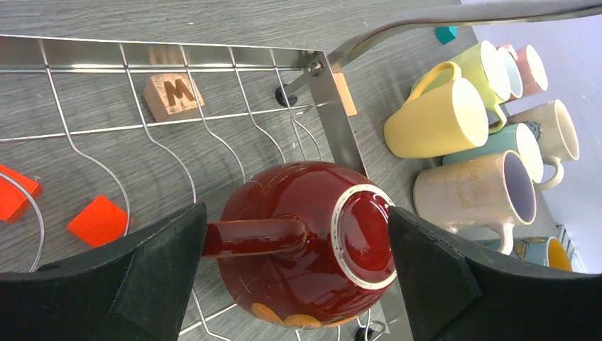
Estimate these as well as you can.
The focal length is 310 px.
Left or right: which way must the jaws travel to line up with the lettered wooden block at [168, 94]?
Left
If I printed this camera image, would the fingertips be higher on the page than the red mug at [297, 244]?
Yes
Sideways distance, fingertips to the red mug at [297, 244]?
Right by 1 millimeter
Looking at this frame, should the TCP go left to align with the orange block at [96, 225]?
Yes
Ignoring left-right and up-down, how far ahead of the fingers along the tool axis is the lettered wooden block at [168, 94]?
99 millimeters
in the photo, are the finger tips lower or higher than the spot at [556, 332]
Higher
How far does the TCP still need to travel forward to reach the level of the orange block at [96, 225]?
9 millimeters
